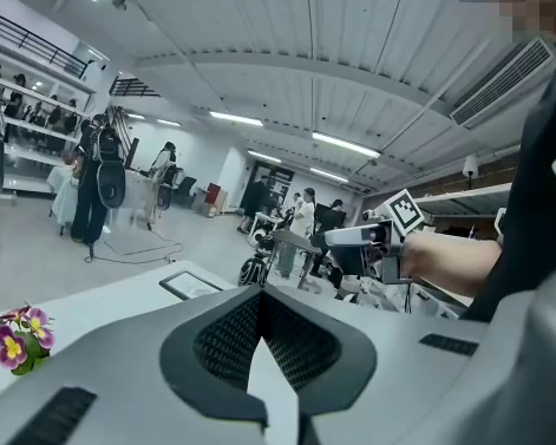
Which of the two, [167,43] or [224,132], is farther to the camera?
[224,132]

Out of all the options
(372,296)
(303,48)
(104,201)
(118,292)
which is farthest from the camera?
(372,296)

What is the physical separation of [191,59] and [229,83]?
82.3cm

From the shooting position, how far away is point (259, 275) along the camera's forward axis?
2.203 metres

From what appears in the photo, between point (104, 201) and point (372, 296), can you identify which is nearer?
point (104, 201)

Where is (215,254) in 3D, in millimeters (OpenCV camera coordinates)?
(-1029, 551, 2864)

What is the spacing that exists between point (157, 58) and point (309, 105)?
115.75 inches

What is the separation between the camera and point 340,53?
4.558 feet

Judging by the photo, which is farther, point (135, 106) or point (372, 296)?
point (135, 106)

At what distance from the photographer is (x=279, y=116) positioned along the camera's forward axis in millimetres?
3372

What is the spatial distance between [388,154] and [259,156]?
3173 millimetres

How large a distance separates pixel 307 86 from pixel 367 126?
1296 mm

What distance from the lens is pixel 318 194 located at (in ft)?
15.021

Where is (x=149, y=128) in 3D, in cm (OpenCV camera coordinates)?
(-402.4, -288.3, 422.0)

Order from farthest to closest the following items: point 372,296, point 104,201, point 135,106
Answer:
point 135,106 → point 372,296 → point 104,201

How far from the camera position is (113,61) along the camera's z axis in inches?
63.62

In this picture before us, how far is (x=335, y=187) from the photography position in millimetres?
4546

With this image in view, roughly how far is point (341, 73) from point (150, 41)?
9.757 ft

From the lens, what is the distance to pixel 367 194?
452.9cm

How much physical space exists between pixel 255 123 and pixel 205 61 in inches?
57.29

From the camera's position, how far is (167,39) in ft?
4.412

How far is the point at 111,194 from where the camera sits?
1299 mm

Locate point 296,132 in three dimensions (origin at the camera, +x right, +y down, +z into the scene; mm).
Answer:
(458, -1994, 3667)
